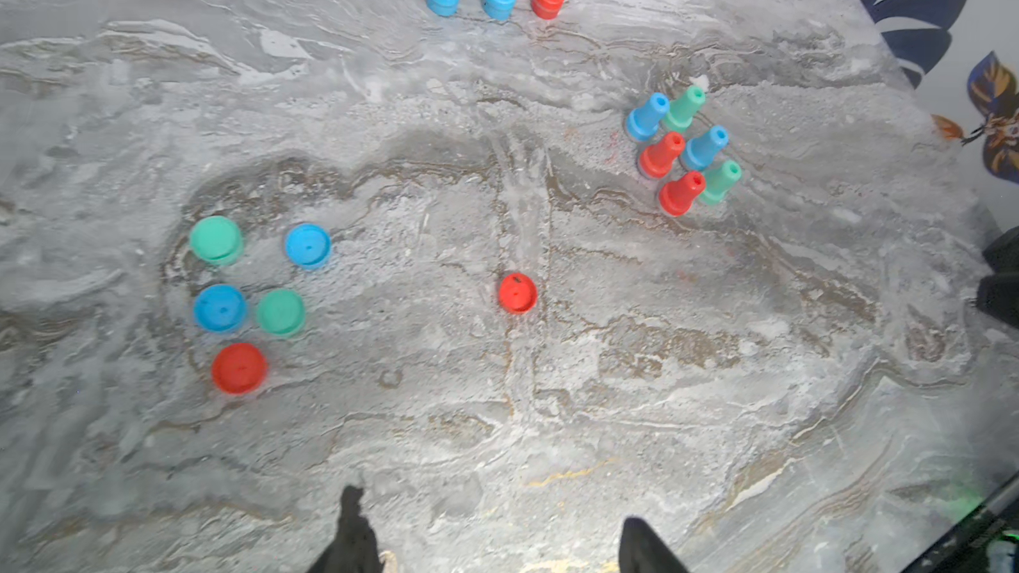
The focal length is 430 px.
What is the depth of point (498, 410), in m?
0.273
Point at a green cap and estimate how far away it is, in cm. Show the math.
Location: (279, 310)
Edges: (265, 296), (298, 329)
Apparent size = √((298 − 265)² + (329 − 296)²) = 47 px
Real size ≈ 2.7 cm
Depth = focal length × real size / apparent size = 430 × 2.7 / 47 = 24.7 cm
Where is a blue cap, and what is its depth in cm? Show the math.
Location: (220, 308)
Edges: (220, 284), (220, 332)
Apparent size = 332 − 284 = 48 px
Real size ≈ 2.6 cm
Depth = focal length × real size / apparent size = 430 × 2.6 / 48 = 23.3 cm
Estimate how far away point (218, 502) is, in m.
0.223
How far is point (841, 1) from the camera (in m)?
0.491
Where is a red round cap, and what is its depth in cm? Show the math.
Location: (241, 366)
Edges: (222, 349), (254, 388)
Apparent size = √((254 − 222)² + (388 − 349)²) = 50 px
Real size ≈ 2.6 cm
Depth = focal length × real size / apparent size = 430 × 2.6 / 50 = 22.4 cm
